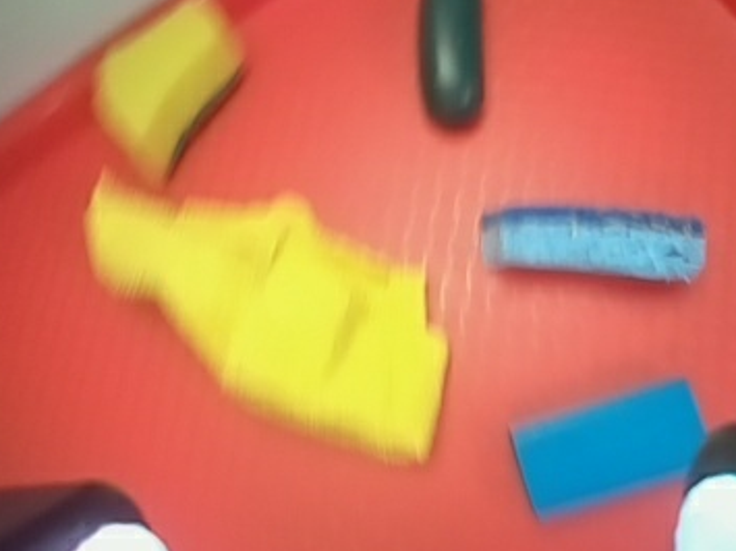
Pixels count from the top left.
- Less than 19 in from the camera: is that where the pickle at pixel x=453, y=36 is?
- Yes
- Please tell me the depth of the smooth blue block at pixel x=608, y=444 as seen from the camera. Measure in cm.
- Approximately 22.3 cm
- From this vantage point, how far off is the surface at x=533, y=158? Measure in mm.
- Approximately 253 mm
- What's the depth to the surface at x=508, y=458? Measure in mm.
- Approximately 235 mm
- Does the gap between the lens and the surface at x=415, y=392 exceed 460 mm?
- No
